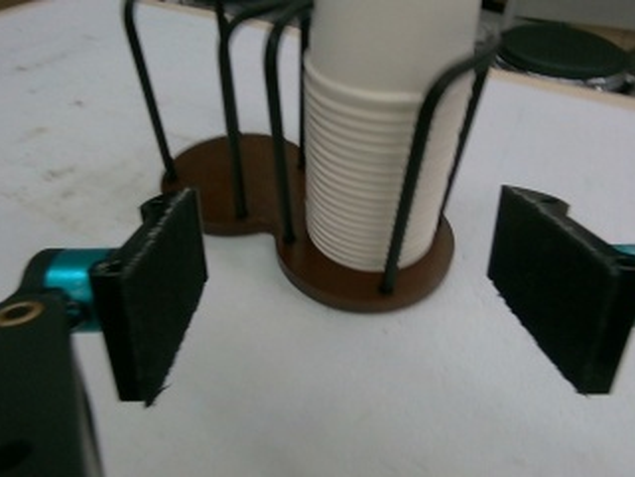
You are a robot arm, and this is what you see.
Operator: Taking 200mm as the threshold, is the spot at pixel (x=596, y=386) beyond it from the camera?
A: No
B: Yes
Robot: A: No
Operator: Of the spot at pixel (x=391, y=48) and the spot at pixel (x=364, y=205), which has the smaller depth?
A: the spot at pixel (x=364, y=205)
B: the spot at pixel (x=391, y=48)
Robot: B: the spot at pixel (x=391, y=48)
Operator: How far off is the spot at pixel (x=173, y=324) from whoever took this picture?
A: 31mm
B: 89mm
C: 53mm
D: 149mm
Robot: B: 89mm
Operator: Please identify which of the spot at pixel (x=266, y=334) and the spot at pixel (x=127, y=233) is nearest the camera.
A: the spot at pixel (x=127, y=233)
B: the spot at pixel (x=266, y=334)
Robot: B: the spot at pixel (x=266, y=334)
Operator: how about the spot at pixel (x=26, y=217), is it farther than 100mm from the camera
A: Yes
B: No
Robot: A: Yes
Operator: I need the actual distance from the spot at pixel (x=266, y=334) to the spot at pixel (x=364, y=205), not the on-screen one.
A: 181mm
B: 122mm
C: 55mm
D: 82mm
Robot: D: 82mm
